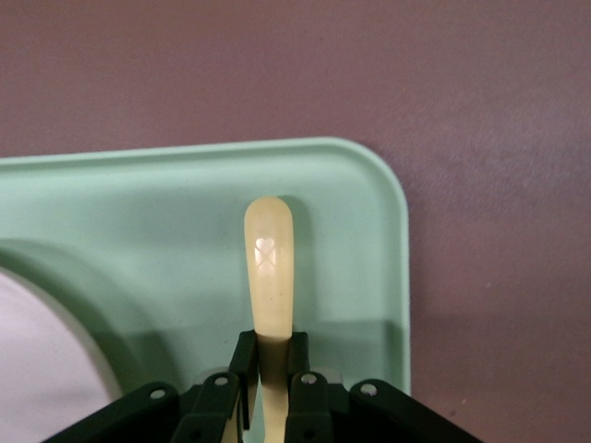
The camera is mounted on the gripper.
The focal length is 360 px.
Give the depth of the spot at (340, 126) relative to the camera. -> I'd estimate 15.7 cm.
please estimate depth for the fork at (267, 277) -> 14.5 cm from the camera.
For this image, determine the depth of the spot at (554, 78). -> Depth: 14.4 cm.
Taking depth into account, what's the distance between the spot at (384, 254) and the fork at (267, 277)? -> Roughly 5.2 cm in a straight line.
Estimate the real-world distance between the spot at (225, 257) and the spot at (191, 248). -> Around 1.7 cm, point to point.
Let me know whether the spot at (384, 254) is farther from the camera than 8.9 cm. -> Yes
